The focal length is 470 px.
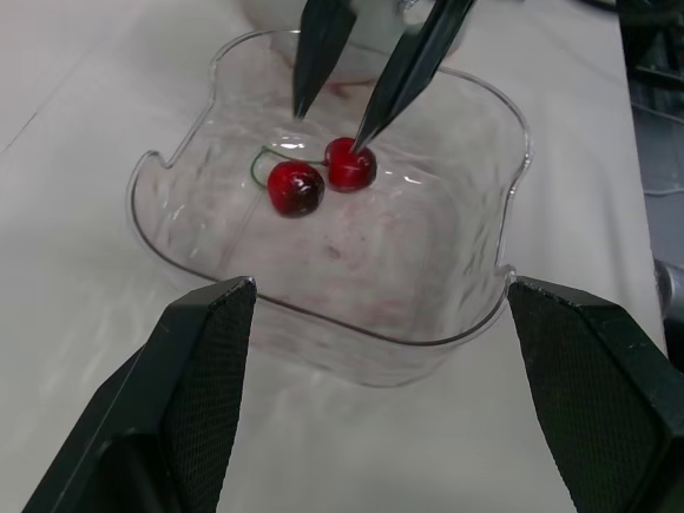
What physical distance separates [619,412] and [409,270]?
0.197m

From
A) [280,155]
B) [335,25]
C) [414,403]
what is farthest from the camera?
[280,155]

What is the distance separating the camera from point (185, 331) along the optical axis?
0.069m

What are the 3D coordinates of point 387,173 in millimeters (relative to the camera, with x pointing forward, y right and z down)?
(294, 29, -52)

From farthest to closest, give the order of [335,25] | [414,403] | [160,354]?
[414,403], [335,25], [160,354]

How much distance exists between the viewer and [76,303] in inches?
9.13

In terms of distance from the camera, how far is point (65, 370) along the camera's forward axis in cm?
21.6

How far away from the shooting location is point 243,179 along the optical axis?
0.281 meters

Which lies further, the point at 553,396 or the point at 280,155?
the point at 280,155

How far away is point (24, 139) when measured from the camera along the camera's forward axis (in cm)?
28.9

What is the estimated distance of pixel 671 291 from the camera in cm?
39.8

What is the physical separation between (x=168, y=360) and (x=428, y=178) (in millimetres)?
252

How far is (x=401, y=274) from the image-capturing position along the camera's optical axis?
0.258 metres

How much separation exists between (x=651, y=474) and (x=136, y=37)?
0.400m

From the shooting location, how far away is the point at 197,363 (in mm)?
67

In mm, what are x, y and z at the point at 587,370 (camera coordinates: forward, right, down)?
(71, 38, 18)

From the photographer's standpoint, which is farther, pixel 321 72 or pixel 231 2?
pixel 231 2

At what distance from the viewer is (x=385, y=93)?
164mm

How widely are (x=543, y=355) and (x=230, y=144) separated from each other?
9.79 inches

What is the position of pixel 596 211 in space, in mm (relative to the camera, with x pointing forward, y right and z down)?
(295, 162, -28)

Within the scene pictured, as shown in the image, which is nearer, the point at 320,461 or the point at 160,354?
the point at 160,354

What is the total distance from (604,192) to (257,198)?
22.4cm

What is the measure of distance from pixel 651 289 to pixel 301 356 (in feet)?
0.676
